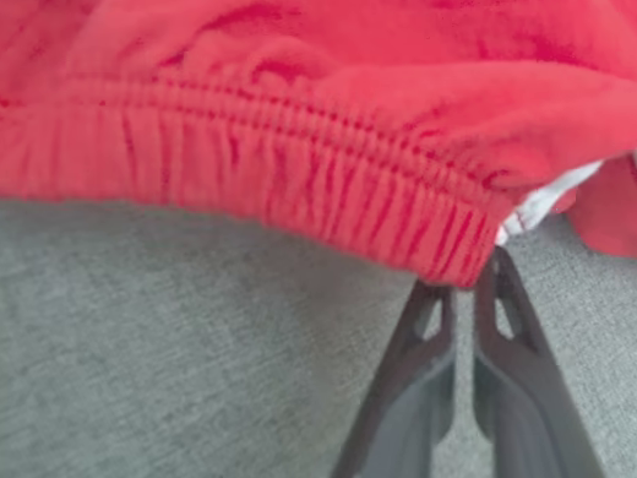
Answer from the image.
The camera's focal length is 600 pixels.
The spot at pixel (330, 444) — depth? Tell me briefly. Answer: Estimated at 120 millimetres.
Estimate the true distance between the spot at pixel (36, 392) and the spot at pixel (239, 314). Tell me briefly. Answer: It comes to 34 millimetres.
What is the distance between the camera and the spot at pixel (6, 222)? Tell me briefly. Answer: Close to 115 millimetres.
How far are the spot at pixel (588, 261) and the spot at pixel (214, 457) from each other? Tell me briefly. Answer: It comes to 104 millimetres.
What distance separates the spot at pixel (588, 261) from the camera? Tell me briefly. Answer: The depth is 155 millimetres.
For this image, is the spot at pixel (214, 457) less than 50 millimetres away from the camera? Answer: Nope.
what depth is the spot at pixel (239, 314) at
Tell me briefly. Answer: 121 millimetres or so.
What's the depth of the spot at pixel (224, 443) in this frame? Tell me briefly. Answer: 114 millimetres or so.
